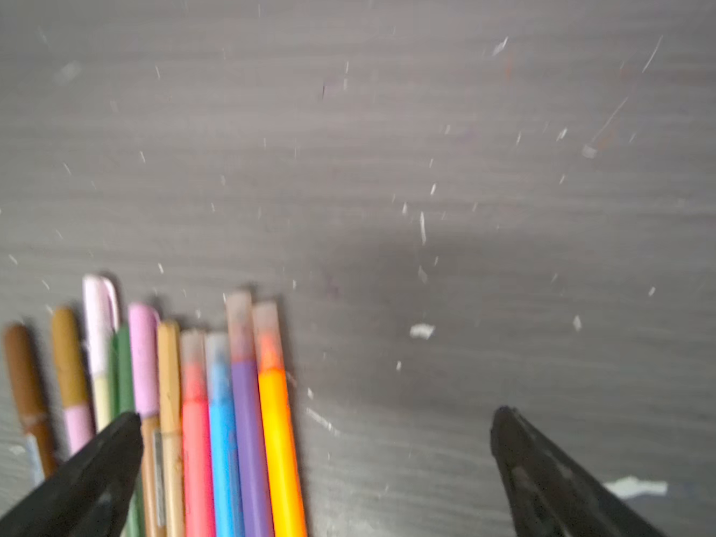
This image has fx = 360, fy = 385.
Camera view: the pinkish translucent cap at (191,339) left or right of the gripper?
left

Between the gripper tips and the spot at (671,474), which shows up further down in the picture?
the spot at (671,474)

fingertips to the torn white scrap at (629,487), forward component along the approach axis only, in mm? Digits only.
37

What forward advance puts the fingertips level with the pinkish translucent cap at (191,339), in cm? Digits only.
10.0

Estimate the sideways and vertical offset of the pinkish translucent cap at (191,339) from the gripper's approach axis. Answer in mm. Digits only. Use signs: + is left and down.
75, 65

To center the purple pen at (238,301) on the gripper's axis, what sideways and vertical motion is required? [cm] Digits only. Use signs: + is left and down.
4.8, 4.8

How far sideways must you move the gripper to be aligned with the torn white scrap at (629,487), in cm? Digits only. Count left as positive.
-14.6

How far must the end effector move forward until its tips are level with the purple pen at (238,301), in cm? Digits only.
11.1

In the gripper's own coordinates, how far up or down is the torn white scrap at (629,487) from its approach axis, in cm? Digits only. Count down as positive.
9.4

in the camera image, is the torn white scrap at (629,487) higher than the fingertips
no

